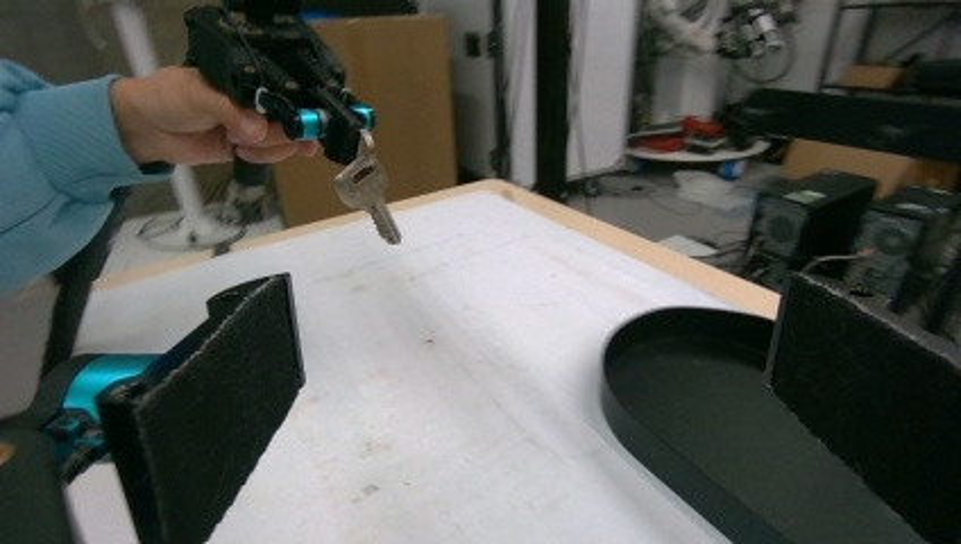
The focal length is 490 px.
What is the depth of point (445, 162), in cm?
215.0
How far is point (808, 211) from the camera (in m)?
1.421
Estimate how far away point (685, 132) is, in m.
2.814
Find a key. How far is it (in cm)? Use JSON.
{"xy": [368, 191], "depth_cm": 24.4}
